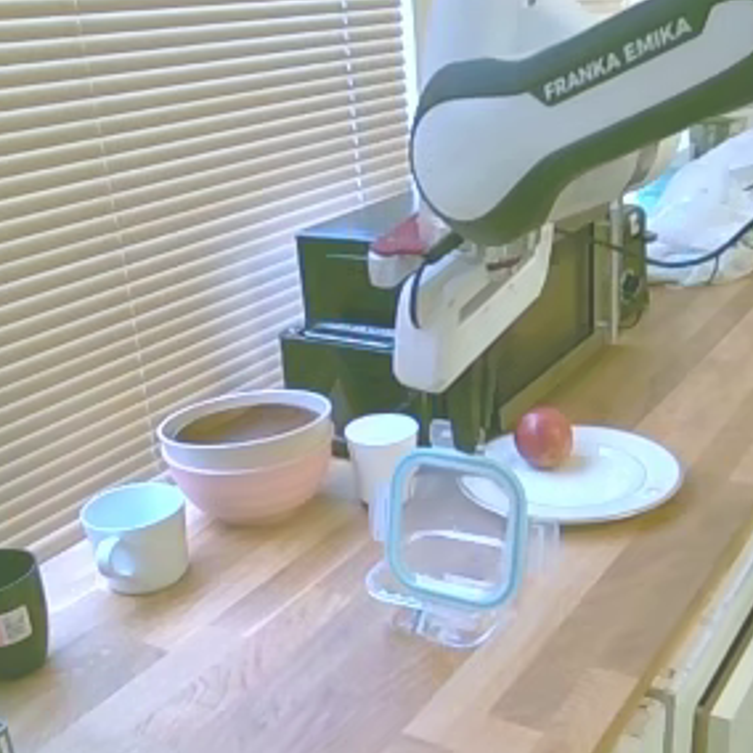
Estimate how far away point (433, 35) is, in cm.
64.5
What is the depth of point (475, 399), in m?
0.799
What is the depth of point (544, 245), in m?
0.811
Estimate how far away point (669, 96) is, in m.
0.478
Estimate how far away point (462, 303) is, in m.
0.709
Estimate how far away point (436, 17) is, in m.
0.639
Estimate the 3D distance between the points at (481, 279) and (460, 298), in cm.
3.3
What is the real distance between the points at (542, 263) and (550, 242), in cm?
1.8
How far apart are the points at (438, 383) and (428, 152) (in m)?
0.179
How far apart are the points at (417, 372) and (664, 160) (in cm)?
20.5
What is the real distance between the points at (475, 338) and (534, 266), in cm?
10.5
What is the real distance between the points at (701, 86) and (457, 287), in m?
0.249
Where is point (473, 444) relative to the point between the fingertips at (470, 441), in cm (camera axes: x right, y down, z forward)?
0.2, 0.3, -1.0
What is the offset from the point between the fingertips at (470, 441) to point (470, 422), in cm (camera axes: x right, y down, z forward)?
-0.1, -1.3, -2.5
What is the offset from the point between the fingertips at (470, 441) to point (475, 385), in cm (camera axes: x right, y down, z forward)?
0.2, -3.9, -5.5
